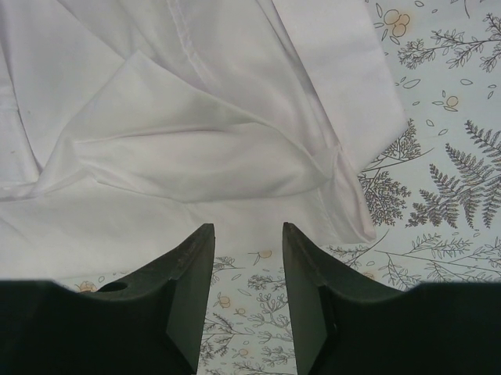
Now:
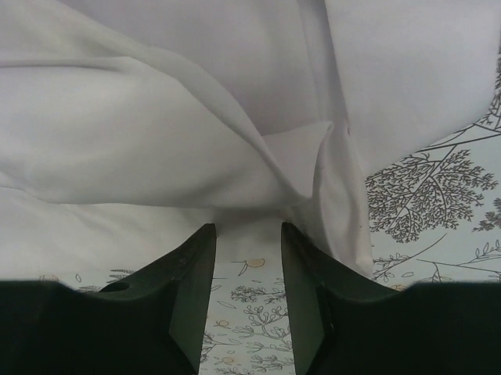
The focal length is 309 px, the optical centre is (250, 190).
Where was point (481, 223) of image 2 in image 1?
[409, 220]
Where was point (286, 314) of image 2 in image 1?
[287, 302]
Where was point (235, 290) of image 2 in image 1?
[250, 278]
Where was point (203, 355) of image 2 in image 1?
[224, 346]
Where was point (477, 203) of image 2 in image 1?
[402, 206]
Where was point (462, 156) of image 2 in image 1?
[385, 175]
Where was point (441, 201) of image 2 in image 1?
[380, 205]
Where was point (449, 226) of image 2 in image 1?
[389, 224]
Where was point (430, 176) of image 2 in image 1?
[369, 188]
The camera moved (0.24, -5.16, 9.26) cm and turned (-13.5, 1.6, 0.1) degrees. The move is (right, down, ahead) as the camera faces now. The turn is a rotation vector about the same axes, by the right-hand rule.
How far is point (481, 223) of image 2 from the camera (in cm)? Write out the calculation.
Match in image 1: (409, 220)
Lens distortion: small
With the camera's turn undone = (409, 220) rotated by (13.5, -1.6, -0.1) degrees = (399, 147)
Disparity in x = 399 - 481 = -82 px
Pixels from centre = 399 - 250 = 149 px
Depth = (focal length × move right - pixels from centre × move ahead) / disparity = (309 × 0.24 - 149 × 9.26) / (-82) = (74.16 - 1379.74) / (-82) = -1305.58 / (-82) = 15.9 cm
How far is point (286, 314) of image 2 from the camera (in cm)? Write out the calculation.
Match in image 1: (287, 302)
Lens distortion: small
With the camera's turn undone = (287, 302) rotated by (13.5, -1.6, -0.1) degrees = (277, 225)
Disparity in y = 225 - 314 = -89 px
Pixels from centre = 225 - 190 = 35 px
Depth = (focal length × move down - pixels from centre × move ahead) / disparity = (309 × (-5.16) - 35 × 9.26) / (-89) = (-1594.44 - 324.1) / (-89) = -1918.54 / (-89) = 21.6 cm
